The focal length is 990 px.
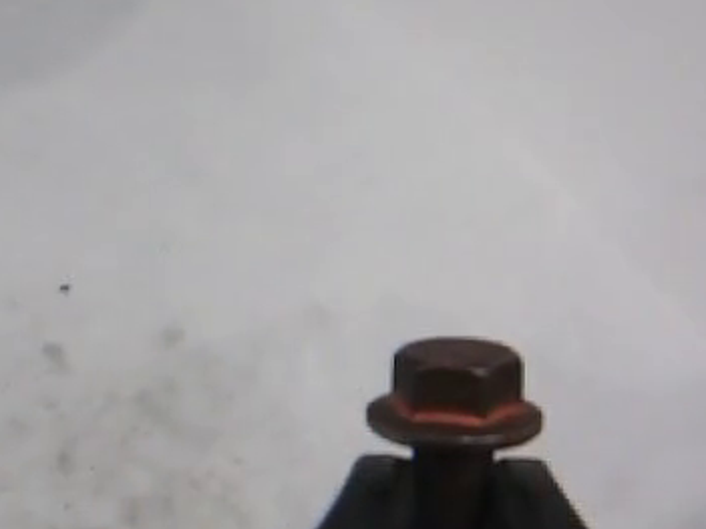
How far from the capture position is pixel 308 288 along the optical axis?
0.56 m

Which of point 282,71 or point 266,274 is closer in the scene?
point 266,274

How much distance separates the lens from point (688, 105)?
0.73 m

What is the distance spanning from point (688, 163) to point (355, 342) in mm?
343

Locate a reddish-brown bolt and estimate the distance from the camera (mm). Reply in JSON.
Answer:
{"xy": [453, 395], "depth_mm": 111}

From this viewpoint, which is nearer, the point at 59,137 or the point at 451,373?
the point at 451,373

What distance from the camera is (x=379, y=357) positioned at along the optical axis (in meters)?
0.56

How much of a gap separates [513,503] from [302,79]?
2.141 ft

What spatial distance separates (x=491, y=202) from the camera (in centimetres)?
75.5

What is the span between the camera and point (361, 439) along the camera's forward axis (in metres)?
0.50

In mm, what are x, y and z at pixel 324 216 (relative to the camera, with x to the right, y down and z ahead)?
(-17, -30, 624)

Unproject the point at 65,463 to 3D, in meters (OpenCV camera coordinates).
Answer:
(-0.113, 0.079, 0.408)

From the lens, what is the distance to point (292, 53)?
2.464 feet

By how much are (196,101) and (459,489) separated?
0.56 m

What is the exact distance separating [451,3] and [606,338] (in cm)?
32.0

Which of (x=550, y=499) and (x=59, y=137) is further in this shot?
(x=59, y=137)

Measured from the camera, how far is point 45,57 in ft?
1.93

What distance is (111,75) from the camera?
2.000ft
